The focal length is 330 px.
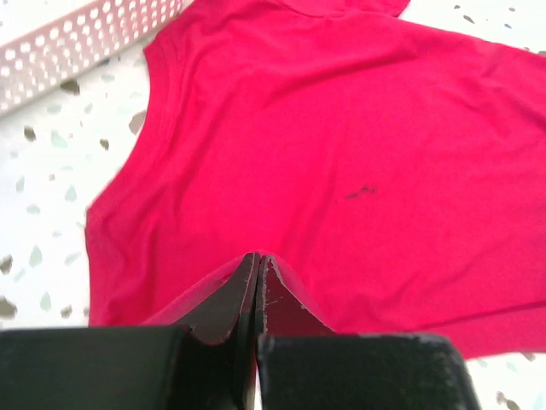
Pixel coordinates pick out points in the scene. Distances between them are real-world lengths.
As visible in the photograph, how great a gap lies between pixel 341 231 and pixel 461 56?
10.29 inches

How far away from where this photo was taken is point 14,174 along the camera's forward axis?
28.4 cm

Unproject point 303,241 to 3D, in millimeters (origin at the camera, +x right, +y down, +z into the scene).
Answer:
(22, 30, 297)

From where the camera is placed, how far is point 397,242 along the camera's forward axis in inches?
12.20

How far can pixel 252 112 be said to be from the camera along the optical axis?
326 millimetres

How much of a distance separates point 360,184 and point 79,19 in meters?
0.272

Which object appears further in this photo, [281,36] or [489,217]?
[281,36]

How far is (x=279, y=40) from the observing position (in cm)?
35.8

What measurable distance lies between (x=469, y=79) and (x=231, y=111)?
0.276 m

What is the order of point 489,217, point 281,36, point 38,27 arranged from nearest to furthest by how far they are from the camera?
point 38,27, point 489,217, point 281,36

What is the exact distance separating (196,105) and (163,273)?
0.161m

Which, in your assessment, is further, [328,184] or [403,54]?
[403,54]

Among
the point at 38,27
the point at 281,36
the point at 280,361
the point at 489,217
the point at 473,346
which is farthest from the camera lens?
the point at 281,36

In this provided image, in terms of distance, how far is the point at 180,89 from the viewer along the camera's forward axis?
12.71 inches

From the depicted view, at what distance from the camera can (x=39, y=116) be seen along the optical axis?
30.2 centimetres

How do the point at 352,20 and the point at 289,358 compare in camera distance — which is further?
the point at 352,20

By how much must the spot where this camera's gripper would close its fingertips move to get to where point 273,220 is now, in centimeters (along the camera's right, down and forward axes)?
(0.4, -1.3, 15.2)

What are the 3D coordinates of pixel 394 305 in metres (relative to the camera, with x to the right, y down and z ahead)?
(0.102, 0.086, 0.292)

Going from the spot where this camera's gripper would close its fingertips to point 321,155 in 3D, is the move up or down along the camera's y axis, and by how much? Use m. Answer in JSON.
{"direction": "up", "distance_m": 0.075}

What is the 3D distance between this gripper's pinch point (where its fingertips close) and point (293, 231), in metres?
0.152

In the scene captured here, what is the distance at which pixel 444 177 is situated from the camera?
339 mm

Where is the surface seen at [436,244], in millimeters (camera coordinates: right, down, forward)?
(150, 35, 315)

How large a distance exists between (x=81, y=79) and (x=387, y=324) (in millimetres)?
365

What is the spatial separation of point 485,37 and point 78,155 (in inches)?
19.04

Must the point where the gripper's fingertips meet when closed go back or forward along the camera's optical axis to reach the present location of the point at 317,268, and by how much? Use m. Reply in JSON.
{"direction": "forward", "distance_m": 0.143}

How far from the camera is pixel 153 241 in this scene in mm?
281

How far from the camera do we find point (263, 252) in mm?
288
